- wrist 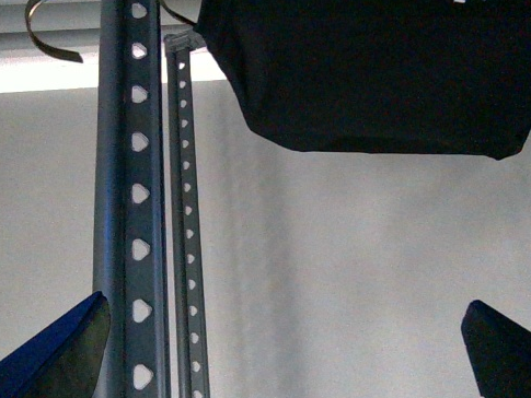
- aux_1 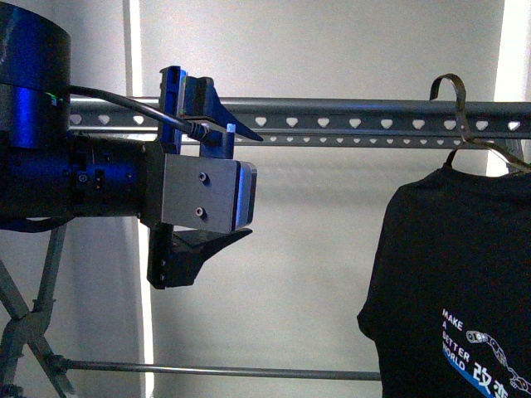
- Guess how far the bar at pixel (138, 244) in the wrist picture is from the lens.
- 0.380 m
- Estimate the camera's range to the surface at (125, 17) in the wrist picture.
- 0.440 m
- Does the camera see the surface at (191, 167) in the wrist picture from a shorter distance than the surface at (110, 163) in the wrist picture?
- no
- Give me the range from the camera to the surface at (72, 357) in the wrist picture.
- 0.078 m
